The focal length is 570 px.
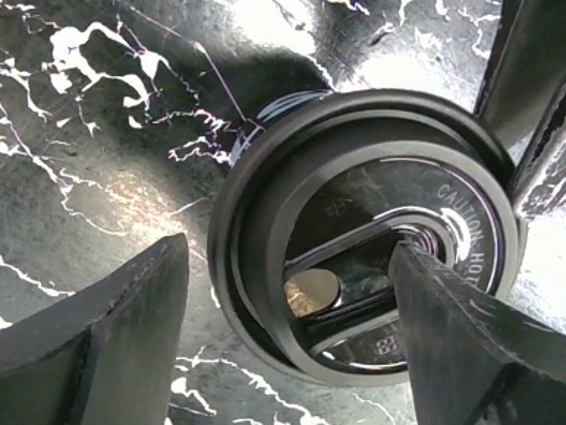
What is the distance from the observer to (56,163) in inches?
8.93

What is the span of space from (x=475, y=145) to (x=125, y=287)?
3.80 inches

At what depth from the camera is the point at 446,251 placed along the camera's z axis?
5.79 inches

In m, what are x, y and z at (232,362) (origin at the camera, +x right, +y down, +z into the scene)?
(-0.024, 0.070, 0.274)

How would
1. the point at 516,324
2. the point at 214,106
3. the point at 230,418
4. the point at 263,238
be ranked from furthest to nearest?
the point at 230,418 > the point at 214,106 > the point at 263,238 > the point at 516,324

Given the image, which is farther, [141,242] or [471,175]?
[141,242]

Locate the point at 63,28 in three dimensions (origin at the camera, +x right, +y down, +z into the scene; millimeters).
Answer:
(-81, -68, 210)

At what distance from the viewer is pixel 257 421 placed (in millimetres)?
289

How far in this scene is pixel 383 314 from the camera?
5.83 inches

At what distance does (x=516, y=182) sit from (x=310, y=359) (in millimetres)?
69

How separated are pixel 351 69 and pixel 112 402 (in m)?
0.18

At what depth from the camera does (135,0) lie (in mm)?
211

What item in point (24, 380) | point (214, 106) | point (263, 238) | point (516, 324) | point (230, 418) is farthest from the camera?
point (230, 418)

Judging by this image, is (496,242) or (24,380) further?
(496,242)

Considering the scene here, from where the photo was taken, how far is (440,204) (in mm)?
142

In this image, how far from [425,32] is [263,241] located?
14.6 centimetres

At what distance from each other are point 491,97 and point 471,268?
4.7cm

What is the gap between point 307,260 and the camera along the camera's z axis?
0.14 meters

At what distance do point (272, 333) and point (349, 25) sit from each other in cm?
14.0

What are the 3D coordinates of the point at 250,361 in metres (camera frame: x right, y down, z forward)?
(-0.015, 0.070, 0.276)

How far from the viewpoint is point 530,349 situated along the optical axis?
7.9 cm

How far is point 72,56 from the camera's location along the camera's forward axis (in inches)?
8.44

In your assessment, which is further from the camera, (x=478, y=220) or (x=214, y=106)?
(x=214, y=106)
